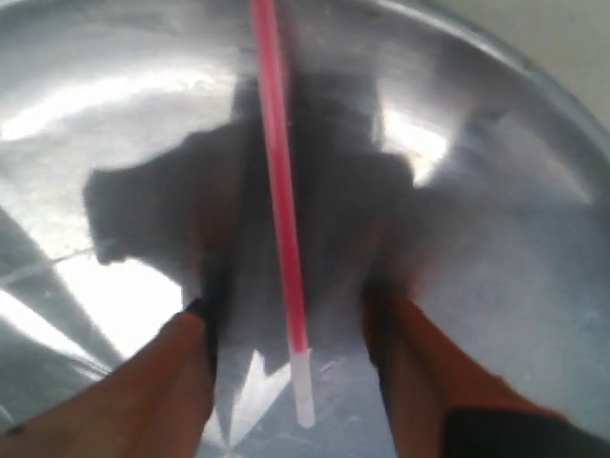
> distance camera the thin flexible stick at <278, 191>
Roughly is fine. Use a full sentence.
Along the camera's viewing axis, the thin flexible stick at <278, 191> is 10 centimetres out.
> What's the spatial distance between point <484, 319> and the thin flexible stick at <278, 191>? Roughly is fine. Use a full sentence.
The straight-line distance between point <484, 319> and the thin flexible stick at <278, 191> is 6 centimetres.
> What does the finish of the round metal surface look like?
Shiny, with streaky reflections
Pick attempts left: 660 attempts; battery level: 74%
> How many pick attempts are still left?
There are 660 pick attempts left.
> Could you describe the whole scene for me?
Two dark, blurry gripper fingers reach in from the bottom of the view over a shiny, round metal surface like a dish or tray. A thin stick, mostly pinkish red with a pale end, runs down the middle between them. Bright glare and dark reflections cover much of the metal.
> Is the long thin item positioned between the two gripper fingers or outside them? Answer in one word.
Between
